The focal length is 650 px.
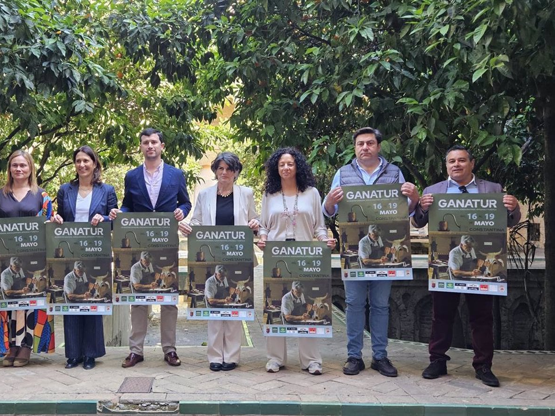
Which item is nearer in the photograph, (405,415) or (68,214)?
(405,415)

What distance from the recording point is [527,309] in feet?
55.1

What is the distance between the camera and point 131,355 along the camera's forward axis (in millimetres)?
6269

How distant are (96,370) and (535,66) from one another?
15.6 ft

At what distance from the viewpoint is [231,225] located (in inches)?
240

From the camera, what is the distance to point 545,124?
9.69 meters

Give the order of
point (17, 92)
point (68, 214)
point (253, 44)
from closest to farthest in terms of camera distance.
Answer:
point (68, 214)
point (17, 92)
point (253, 44)

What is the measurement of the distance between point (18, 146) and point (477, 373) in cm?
806

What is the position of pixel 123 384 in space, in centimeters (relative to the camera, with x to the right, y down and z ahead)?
(-133, 152, 554)

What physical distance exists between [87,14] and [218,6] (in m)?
2.20

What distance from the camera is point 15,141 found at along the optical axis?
1140 centimetres

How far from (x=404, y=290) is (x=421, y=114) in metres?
10.9

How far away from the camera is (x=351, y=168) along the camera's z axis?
20.3ft

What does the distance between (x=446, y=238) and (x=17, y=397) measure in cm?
388

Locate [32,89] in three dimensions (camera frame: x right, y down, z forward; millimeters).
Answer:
(-2754, -1333, 7164)

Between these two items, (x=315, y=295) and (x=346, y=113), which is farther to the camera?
(x=346, y=113)

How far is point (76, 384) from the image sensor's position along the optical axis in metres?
5.56

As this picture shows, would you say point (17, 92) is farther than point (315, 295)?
Yes

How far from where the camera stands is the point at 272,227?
6.15 metres

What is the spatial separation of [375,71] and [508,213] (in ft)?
7.03

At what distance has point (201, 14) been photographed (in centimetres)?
939

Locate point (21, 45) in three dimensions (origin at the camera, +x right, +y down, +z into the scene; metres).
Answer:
(-2.93, -1.86, 7.29)

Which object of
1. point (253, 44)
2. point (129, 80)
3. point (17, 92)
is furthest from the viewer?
point (129, 80)
